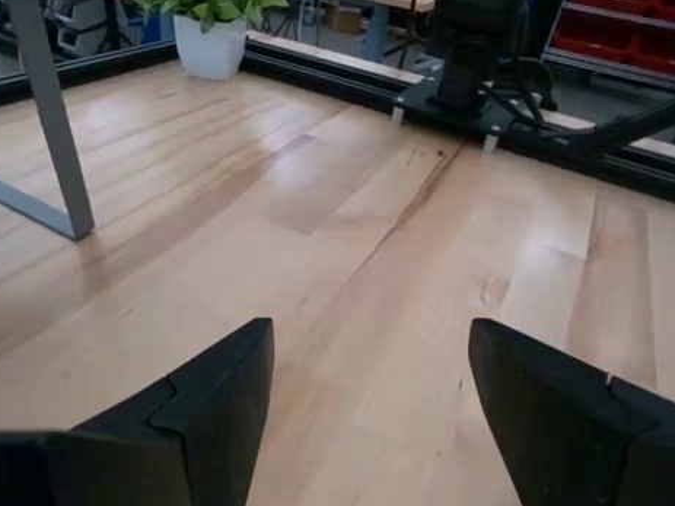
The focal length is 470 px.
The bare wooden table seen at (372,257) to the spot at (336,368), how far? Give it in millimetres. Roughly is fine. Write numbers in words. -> one hundred two millimetres
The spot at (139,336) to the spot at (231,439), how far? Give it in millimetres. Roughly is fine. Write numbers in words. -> one hundred ninety-two millimetres
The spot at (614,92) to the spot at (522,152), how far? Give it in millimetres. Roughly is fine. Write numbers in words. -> three thousand nine hundred thirteen millimetres
